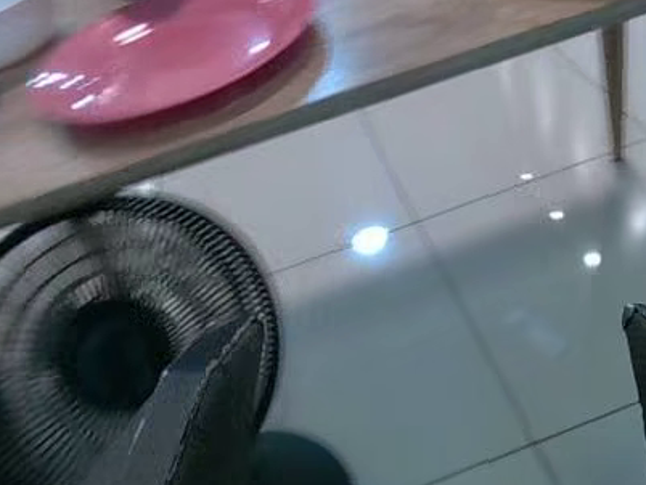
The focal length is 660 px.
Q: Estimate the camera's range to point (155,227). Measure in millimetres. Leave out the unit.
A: 585
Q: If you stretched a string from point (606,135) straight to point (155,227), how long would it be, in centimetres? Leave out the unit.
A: 100.1
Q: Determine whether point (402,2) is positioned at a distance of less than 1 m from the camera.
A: Yes.
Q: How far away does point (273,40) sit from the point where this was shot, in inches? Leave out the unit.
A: 16.4
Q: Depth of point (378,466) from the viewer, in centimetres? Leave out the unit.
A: 89.1
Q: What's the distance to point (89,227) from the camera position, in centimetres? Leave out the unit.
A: 56.9
